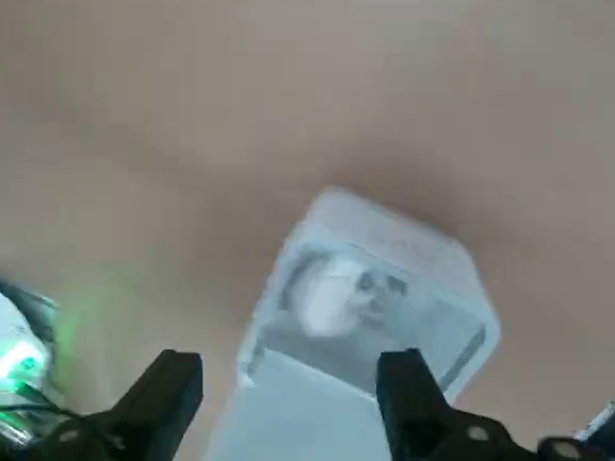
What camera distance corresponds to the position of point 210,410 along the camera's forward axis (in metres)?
0.50

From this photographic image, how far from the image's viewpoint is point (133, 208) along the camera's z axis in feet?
1.35

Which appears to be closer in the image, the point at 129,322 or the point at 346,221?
the point at 346,221

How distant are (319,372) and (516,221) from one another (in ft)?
0.70

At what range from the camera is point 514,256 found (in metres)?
0.35

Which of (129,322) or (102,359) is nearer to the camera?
(129,322)

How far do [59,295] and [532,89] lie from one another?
0.52 m

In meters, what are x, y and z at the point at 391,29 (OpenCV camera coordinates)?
(0.063, -0.152, 0.306)

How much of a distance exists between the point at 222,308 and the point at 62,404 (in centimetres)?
30.2

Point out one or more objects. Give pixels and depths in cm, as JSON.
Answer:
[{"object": "bin", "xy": [444, 289], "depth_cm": 26.2}, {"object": "tissue", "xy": [337, 289], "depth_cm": 33.0}]

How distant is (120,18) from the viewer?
0.34 m

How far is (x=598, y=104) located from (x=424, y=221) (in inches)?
6.10

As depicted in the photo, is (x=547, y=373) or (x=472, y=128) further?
(x=547, y=373)

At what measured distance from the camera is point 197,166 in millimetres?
382

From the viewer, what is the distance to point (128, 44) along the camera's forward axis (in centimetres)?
35.1

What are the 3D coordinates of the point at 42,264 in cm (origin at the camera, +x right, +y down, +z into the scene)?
(-29.6, 3.8, 46.6)

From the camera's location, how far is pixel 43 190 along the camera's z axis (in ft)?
1.40

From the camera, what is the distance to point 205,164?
0.38 metres
